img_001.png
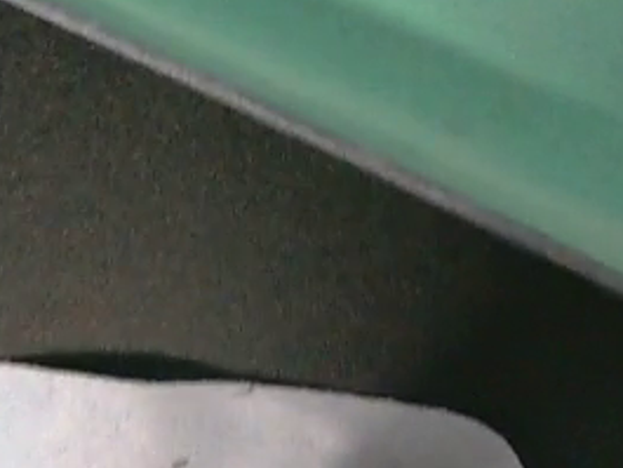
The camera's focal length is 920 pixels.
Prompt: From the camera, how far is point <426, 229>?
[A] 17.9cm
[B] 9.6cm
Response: B

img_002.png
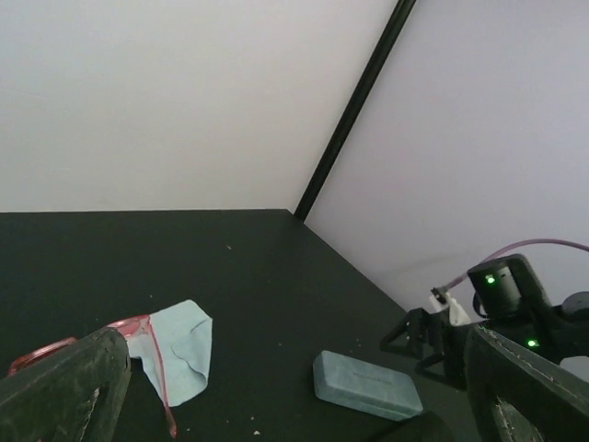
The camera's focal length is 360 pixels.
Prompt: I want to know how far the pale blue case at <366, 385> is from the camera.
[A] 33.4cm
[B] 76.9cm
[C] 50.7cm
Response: C

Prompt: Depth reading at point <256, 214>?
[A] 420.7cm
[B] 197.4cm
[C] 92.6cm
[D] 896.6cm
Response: C

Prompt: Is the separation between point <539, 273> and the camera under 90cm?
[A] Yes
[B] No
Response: A

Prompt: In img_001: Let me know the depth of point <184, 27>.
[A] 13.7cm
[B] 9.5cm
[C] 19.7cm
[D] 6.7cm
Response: B

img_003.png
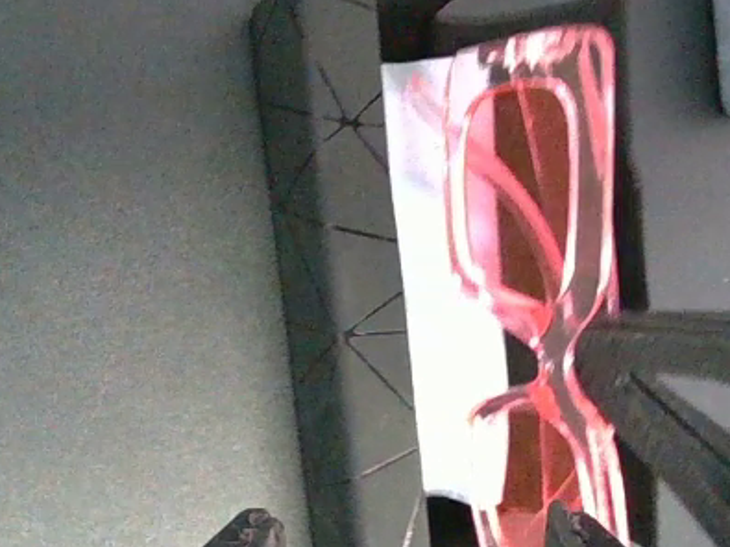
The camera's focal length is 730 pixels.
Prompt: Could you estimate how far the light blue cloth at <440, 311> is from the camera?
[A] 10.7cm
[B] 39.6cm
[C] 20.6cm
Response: C

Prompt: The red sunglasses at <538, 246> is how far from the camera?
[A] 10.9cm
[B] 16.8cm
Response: B

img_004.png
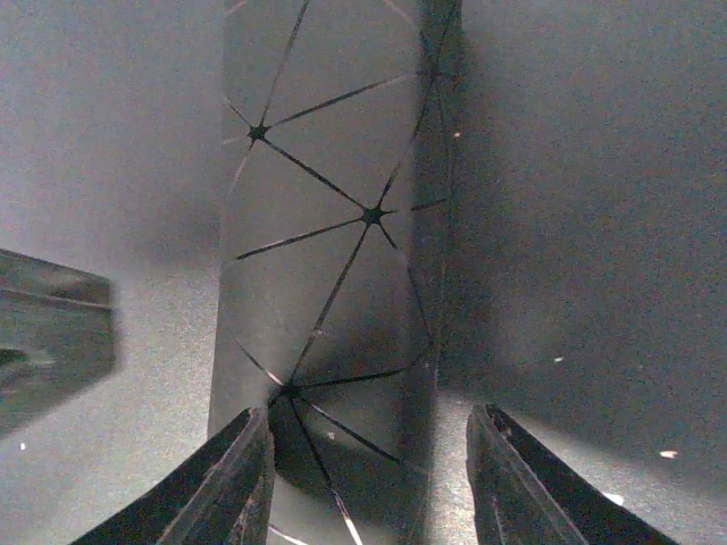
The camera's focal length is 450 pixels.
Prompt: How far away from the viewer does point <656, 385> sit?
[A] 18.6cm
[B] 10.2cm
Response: B

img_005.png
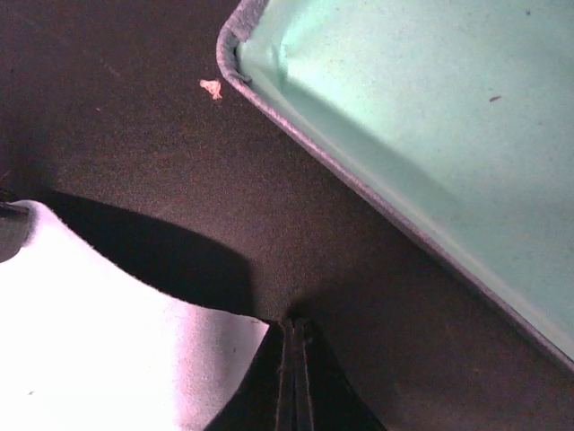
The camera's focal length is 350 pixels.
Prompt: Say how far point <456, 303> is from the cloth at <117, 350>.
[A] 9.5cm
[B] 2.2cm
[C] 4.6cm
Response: A

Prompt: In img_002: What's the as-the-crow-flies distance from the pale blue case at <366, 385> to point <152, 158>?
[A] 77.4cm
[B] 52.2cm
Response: B

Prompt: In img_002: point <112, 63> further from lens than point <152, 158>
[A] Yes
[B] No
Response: B

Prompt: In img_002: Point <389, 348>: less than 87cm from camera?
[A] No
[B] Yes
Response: B

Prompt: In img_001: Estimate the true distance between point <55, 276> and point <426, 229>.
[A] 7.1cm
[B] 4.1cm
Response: B

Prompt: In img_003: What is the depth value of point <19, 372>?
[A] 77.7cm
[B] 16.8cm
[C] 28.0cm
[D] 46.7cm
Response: B

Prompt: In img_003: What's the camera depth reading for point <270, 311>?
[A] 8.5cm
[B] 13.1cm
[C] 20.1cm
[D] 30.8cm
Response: C

